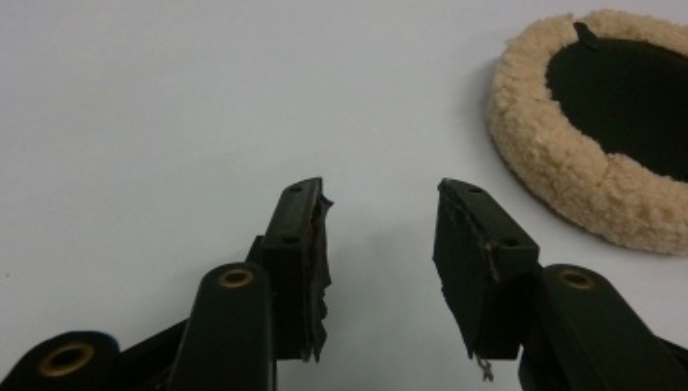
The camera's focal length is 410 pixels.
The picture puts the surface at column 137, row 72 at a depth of 21.0cm.
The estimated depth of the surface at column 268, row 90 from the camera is 20.6cm.
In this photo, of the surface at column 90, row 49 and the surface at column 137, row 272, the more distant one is the surface at column 90, row 49.
